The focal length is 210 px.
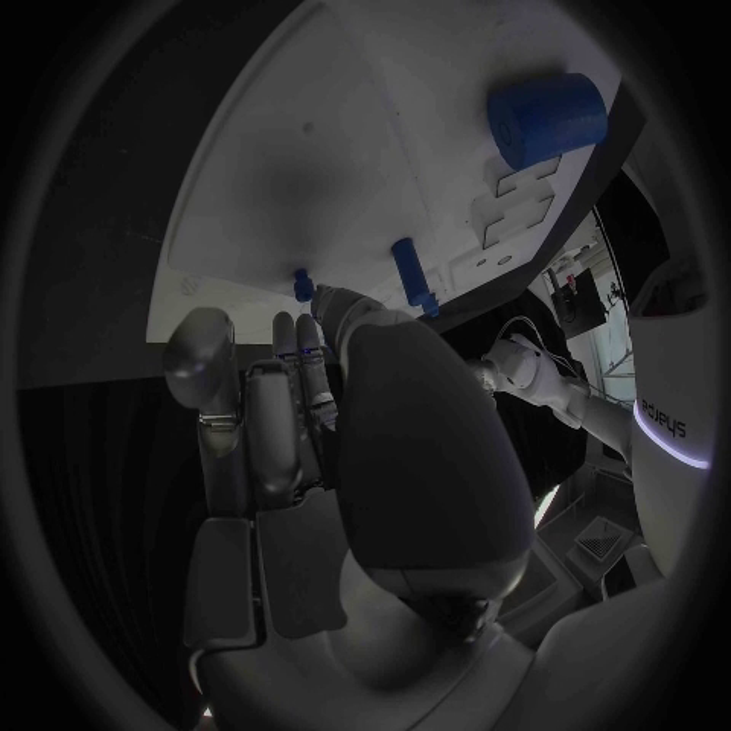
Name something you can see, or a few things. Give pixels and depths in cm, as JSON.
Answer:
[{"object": "small blue peg", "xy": [413, 274], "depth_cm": 13.1}, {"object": "board", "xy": [305, 137], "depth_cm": 5.5}]

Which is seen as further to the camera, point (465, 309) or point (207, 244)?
point (465, 309)

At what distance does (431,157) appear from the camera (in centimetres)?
8.9

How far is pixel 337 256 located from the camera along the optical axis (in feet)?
0.42

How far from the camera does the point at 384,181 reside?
3.35 inches

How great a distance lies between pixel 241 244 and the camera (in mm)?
85

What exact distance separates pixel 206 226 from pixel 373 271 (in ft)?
0.40

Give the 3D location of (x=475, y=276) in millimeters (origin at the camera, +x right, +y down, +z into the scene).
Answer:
(170, -102, 269)

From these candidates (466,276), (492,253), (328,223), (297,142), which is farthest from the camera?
(466,276)

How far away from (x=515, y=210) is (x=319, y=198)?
15.1 centimetres

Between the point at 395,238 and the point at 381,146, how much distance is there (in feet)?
0.21

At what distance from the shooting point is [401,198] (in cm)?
9.8

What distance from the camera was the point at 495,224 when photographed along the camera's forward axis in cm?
12.7

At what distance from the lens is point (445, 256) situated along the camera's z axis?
200mm

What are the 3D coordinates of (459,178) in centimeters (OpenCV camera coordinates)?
(6.4, -9.6, 10.6)

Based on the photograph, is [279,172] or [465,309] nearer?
[279,172]

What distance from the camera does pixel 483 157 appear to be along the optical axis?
91mm
